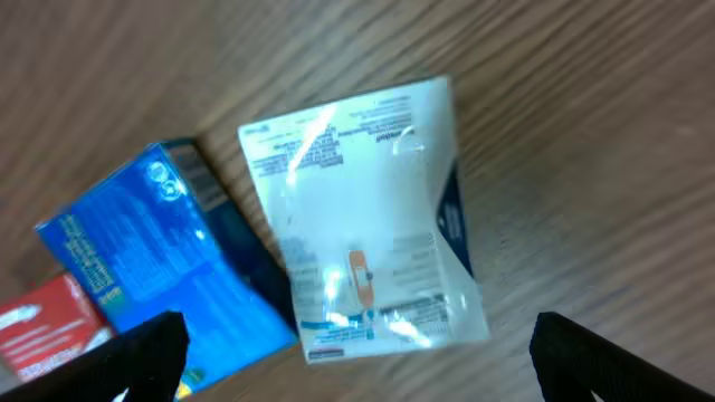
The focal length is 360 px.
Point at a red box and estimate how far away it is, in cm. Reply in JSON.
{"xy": [45, 325], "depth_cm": 18.9}
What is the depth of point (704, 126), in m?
0.15
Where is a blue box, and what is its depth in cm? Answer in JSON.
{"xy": [158, 257], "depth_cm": 16.7}
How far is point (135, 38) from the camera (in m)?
0.17
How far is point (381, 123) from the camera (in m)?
0.13
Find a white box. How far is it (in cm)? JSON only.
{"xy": [369, 212], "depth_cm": 14.1}
